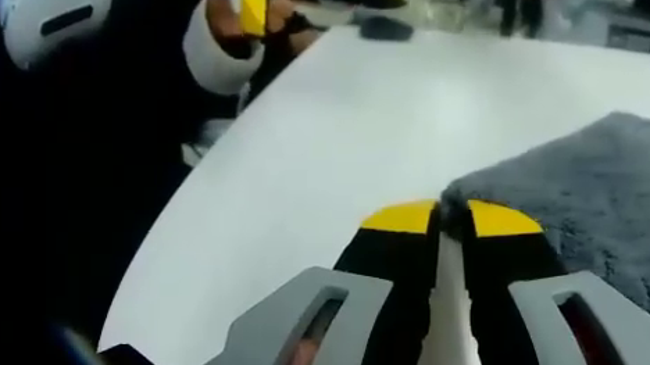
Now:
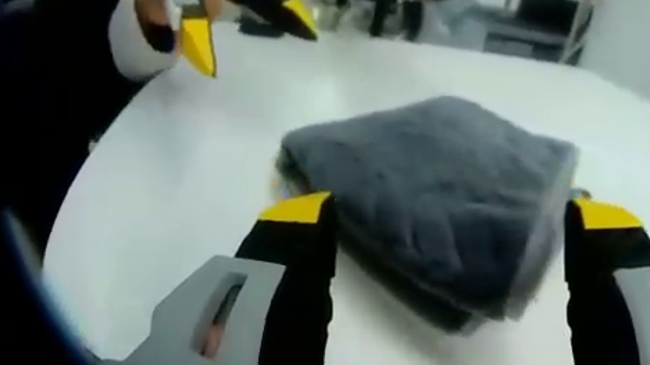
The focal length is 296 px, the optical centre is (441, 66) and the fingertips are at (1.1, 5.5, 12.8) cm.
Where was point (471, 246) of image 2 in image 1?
out of view
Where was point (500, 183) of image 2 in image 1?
out of view
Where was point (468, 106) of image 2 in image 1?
[646, 125]
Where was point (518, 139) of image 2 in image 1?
out of view
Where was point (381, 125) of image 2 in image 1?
[569, 160]
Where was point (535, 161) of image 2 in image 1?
out of view
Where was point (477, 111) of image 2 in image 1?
out of view
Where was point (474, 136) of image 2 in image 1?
out of view
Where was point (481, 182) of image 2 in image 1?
out of view
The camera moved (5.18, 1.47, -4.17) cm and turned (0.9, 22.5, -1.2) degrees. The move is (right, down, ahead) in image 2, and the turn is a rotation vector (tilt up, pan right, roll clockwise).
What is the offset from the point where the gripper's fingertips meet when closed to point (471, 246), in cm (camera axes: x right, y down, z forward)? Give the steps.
Match in image 1: out of view, so can't triangulate
Estimated depth ≈ 10.2 cm
Right of the camera ≈ 1.2 cm
Down from the camera ≈ 7.2 cm
From the fingertips = (right, down, depth) - fingertips = (1.2, 7.2, 10.2) - (1.1, 5.5, 12.8) = (0.1, 1.7, -2.6) cm
If I closed now, would that point be between the fingertips? maybe
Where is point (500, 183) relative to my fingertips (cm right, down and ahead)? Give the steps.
Match in image 1: out of view, so can't triangulate
Estimated depth ≈ 15.3 cm
Right of the camera ≈ 3.3 cm
Down from the camera ≈ 6.5 cm
From the fingertips = (right, down, depth) - fingertips = (3.3, 6.5, 15.3) - (1.1, 5.5, 12.8) = (2.2, 1.0, 2.5) cm
If I closed now, would that point be between the fingertips? no
